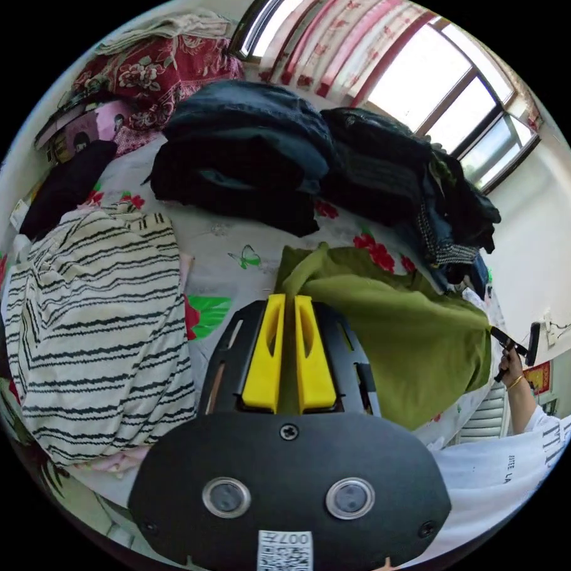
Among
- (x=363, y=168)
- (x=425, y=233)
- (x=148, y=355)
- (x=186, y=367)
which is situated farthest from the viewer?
(x=425, y=233)

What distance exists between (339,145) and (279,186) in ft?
0.54

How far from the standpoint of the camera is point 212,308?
9.63 inches

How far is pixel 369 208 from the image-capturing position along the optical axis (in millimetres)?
454

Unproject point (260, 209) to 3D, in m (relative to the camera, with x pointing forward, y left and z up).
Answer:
(0.345, 0.052, 0.157)

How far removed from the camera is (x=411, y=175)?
0.34 m

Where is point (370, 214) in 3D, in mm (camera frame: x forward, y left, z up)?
(482, -261, 223)

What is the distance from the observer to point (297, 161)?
0.28 m

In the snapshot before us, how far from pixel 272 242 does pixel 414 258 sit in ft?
1.73

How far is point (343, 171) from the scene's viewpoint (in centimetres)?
34.4

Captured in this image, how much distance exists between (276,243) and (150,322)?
0.26 metres

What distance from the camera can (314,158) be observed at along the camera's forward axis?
0.900 ft

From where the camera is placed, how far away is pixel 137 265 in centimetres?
19.0

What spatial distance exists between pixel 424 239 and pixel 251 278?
21.42 inches

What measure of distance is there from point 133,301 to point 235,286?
0.492ft

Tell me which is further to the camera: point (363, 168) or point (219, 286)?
point (363, 168)

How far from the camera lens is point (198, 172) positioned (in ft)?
0.91

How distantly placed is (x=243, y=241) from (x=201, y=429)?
1.012ft

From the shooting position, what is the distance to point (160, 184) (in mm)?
269

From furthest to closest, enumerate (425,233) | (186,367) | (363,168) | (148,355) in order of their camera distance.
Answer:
(425,233) > (363,168) > (186,367) > (148,355)

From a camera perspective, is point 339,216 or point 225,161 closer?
point 225,161

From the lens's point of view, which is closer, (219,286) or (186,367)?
(186,367)

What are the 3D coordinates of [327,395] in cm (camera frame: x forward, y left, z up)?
(5.9, -1.6, -4.3)
